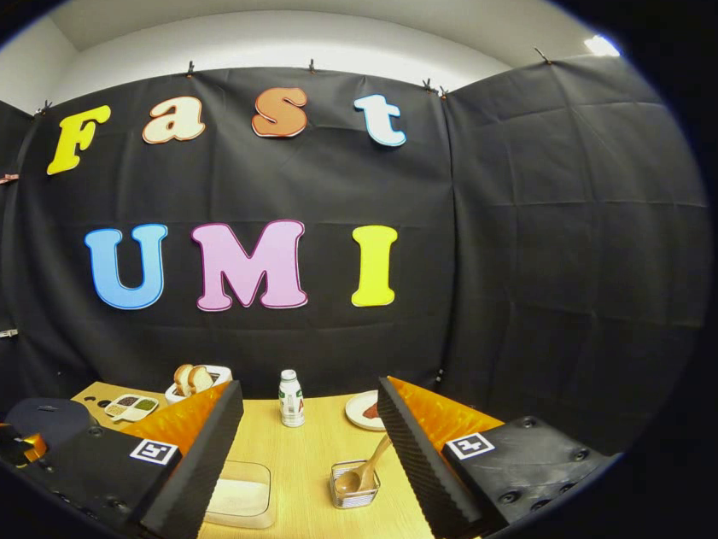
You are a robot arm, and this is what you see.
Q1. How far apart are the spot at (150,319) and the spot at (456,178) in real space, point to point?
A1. approx. 1356 mm

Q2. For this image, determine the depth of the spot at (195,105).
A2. approx. 705 mm

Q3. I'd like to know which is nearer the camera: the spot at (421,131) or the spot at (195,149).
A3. the spot at (195,149)

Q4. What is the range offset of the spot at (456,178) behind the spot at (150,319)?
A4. approx. 423 mm

